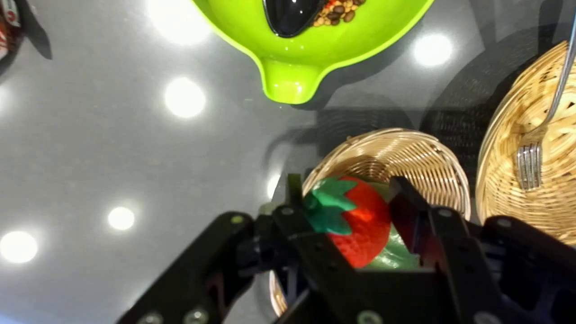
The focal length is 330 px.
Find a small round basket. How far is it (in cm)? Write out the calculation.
Location: (390, 152)
Edges: (325, 157), (466, 179)
Size in the image = √((466 − 325)² + (179 − 157)²) = 143 px
Actual size ≈ 12.7 cm
Depth = focal length × actual size / size in the image = 330 × 12.7 / 143 = 29.3 cm
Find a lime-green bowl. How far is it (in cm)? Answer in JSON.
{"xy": [294, 61], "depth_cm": 25.7}
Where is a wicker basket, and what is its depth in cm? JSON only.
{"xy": [542, 206], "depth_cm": 33.2}
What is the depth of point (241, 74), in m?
0.301
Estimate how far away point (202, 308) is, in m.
0.081
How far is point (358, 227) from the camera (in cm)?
14.7
